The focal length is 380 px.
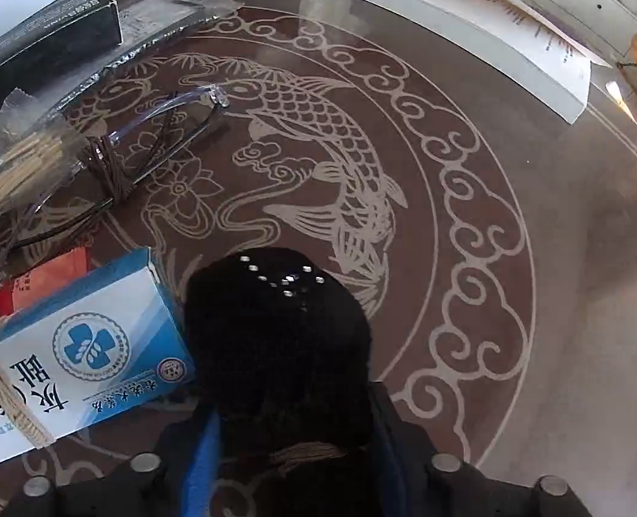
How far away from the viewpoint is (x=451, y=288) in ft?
0.491

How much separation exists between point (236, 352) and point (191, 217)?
7.5 centimetres

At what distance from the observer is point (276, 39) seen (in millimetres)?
212

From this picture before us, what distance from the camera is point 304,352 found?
9.4cm

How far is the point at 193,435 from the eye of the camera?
83 mm

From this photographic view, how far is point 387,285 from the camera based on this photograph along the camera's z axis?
0.147 meters

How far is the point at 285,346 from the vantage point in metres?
0.094

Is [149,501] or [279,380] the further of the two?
[279,380]

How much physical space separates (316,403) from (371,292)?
5.9 cm

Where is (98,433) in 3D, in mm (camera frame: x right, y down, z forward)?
(-79, 62, 107)

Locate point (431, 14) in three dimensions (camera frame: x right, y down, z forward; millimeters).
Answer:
(88, -186, 230)

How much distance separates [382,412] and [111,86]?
219mm

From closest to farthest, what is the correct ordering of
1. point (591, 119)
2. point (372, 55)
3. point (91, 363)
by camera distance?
point (91, 363)
point (372, 55)
point (591, 119)

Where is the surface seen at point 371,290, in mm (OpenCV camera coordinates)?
(21, 12, 145)

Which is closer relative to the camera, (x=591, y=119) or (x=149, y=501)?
(x=149, y=501)

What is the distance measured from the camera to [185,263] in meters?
0.140

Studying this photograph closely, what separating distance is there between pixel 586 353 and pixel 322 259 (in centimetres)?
13.9

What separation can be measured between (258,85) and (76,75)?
0.110m

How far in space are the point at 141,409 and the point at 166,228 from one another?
7.3cm

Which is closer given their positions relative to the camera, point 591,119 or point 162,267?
point 162,267

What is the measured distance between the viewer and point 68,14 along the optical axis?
148mm

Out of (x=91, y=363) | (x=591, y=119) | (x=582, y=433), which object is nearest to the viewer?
(x=91, y=363)

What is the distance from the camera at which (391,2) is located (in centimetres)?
24.0
